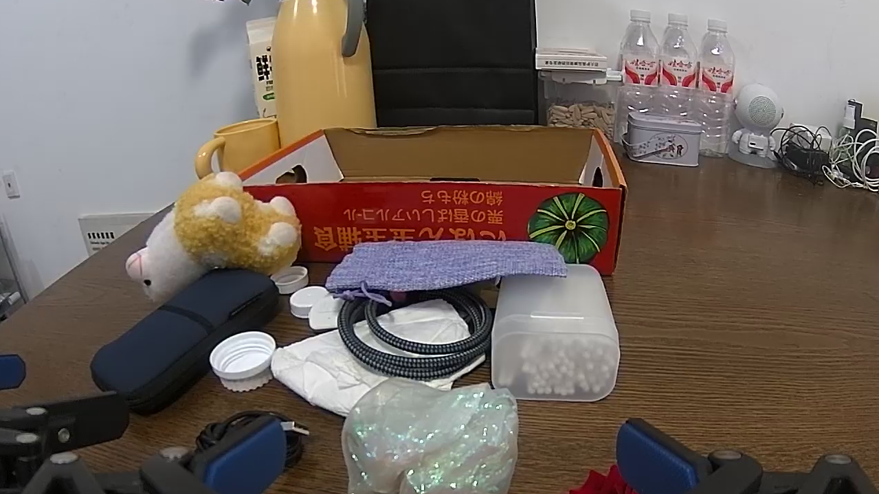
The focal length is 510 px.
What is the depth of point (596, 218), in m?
0.353
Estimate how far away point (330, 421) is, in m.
0.254
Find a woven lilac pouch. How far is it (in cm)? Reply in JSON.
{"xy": [426, 262], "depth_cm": 31.7}
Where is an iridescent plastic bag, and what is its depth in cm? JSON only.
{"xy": [426, 455], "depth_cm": 17.4}
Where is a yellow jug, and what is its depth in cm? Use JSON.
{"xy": [319, 39], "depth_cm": 57.6}
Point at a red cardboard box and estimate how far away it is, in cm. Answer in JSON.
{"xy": [541, 200], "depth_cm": 35.3}
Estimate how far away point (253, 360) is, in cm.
27.6
